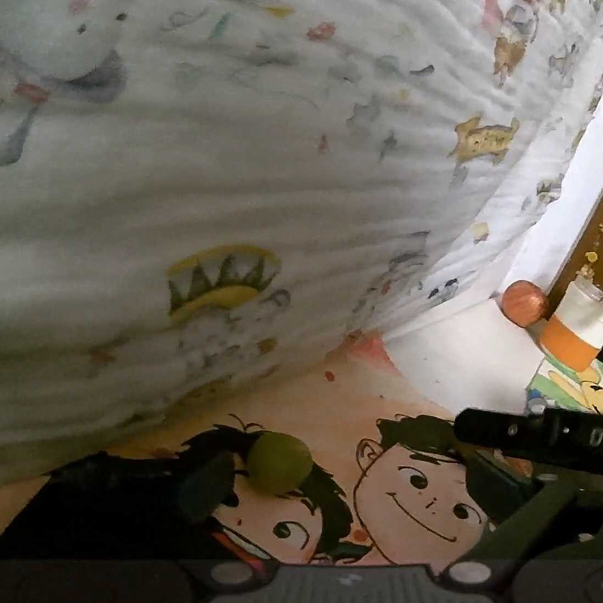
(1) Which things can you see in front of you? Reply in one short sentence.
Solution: I can see a white printed cloth, a green round object, a reddish-brown round object, an orange and white container, and a surface with cartoon faces on it.
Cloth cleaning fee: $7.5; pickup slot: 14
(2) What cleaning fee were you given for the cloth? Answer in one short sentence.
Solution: The cloth cleaning fee is $7.5.
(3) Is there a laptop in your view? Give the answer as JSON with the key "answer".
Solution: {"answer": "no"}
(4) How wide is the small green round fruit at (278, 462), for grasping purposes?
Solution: roughly 26 millimetres
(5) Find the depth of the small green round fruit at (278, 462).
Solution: roughly 155 millimetres
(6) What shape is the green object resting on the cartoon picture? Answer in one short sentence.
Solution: It is round, like a ball.
